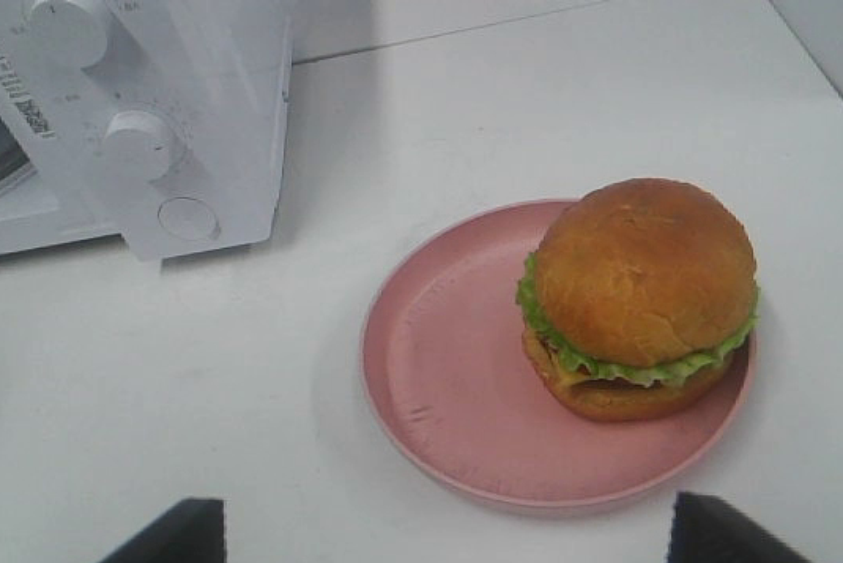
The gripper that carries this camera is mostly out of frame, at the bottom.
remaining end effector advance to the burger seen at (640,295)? approx. 9.1 in
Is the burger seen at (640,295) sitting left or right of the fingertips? right
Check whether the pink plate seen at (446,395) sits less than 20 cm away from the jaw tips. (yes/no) no
